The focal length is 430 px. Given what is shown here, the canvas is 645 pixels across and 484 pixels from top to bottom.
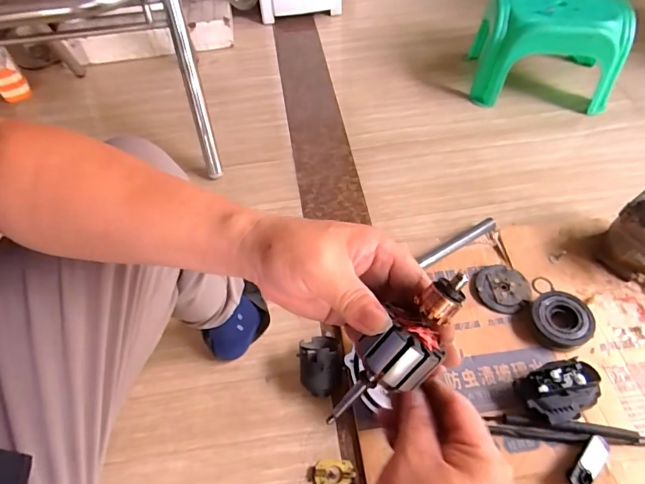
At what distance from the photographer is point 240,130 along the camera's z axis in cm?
120.3

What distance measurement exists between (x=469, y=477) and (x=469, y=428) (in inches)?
1.14

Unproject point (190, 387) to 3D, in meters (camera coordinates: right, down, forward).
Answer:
(-0.236, 0.260, 0.771)

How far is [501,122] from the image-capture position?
1.205 m

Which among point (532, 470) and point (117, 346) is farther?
point (532, 470)

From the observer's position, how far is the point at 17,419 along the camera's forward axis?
0.352 metres

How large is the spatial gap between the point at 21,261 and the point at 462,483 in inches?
14.66

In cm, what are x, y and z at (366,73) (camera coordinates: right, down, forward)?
(13.7, -53.0, 135.6)

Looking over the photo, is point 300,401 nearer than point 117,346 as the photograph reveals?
No

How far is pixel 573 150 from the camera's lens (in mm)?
1141

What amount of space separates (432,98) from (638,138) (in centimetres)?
56.6

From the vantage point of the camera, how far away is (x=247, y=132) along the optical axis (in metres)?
1.197

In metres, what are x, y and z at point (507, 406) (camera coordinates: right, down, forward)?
(0.309, 0.273, 0.716)

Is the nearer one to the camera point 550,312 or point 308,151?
point 550,312

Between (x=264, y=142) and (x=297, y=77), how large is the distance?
0.342 meters

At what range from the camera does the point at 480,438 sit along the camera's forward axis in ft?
0.822

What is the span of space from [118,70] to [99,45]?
0.287ft

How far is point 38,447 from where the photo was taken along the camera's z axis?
35.4cm

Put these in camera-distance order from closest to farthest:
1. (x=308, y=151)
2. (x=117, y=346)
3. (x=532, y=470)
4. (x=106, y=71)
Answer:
(x=117, y=346) → (x=532, y=470) → (x=308, y=151) → (x=106, y=71)

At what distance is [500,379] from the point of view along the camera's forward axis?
759 millimetres

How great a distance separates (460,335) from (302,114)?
2.539 feet

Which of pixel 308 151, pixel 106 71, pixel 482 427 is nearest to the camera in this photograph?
pixel 482 427

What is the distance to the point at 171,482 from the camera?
682mm
